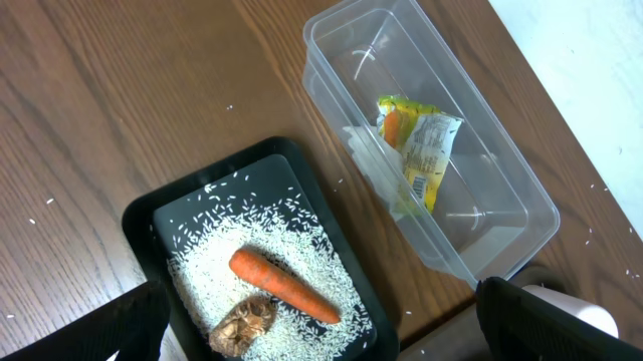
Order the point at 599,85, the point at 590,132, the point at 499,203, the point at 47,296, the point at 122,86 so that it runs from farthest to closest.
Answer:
the point at 590,132 > the point at 599,85 > the point at 499,203 > the point at 122,86 > the point at 47,296

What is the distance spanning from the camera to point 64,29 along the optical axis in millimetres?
358

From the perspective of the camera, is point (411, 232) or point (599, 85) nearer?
point (411, 232)

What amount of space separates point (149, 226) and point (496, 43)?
0.53 metres

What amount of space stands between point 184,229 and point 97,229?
0.09 m

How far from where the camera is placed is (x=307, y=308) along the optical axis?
0.35 m

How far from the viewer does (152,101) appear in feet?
1.20

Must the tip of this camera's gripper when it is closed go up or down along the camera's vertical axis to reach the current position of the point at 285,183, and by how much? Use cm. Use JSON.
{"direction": "up", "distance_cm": 3.1}

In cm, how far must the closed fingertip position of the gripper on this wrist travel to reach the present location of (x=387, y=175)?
25.9

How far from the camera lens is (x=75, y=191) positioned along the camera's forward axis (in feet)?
1.10

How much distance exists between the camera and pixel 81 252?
32.8cm

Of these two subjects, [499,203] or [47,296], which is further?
[499,203]

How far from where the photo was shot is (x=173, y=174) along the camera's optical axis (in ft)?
1.18

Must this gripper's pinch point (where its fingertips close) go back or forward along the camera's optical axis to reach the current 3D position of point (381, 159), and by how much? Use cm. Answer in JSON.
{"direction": "forward", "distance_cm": 23.3}

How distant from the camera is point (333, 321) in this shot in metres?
0.35

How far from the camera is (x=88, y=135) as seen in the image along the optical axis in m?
0.35

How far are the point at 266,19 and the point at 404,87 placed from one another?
19.7cm

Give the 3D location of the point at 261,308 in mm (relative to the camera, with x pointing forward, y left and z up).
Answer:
(337, 64, -132)

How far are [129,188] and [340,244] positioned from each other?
23.9 cm

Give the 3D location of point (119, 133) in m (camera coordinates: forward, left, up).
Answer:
(0.353, 0.223, 0.052)

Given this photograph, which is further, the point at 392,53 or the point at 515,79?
the point at 515,79

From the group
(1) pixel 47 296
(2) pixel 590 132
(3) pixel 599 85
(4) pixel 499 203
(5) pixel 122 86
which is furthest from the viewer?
(2) pixel 590 132

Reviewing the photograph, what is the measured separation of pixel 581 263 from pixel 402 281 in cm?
27.6

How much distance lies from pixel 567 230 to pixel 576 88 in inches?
7.93

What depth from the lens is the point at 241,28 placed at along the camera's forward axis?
1.323 feet

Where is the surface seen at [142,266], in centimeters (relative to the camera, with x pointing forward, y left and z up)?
(30.4, 17.0, -8.0)

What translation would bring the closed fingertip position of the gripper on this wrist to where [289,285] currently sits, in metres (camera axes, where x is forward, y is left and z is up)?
(0.247, 0.034, -0.076)
